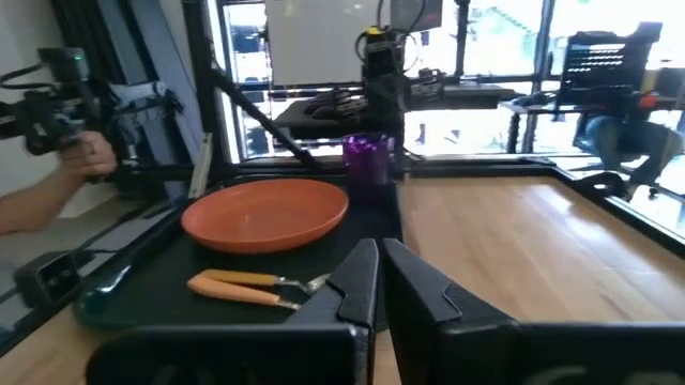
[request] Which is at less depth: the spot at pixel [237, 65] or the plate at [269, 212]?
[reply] Closer: the plate at [269, 212]
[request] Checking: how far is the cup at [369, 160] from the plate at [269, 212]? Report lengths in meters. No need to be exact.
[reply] Somewhere around 0.20 m.
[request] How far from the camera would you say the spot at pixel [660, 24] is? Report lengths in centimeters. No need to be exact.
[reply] Looks like 200 cm.
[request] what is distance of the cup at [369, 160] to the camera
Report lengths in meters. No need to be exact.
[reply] 0.62 m or so.
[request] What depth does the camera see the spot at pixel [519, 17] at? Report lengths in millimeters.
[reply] The camera is 3261 mm from the spot at pixel [519, 17].
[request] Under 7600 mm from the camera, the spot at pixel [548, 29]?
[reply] Yes.
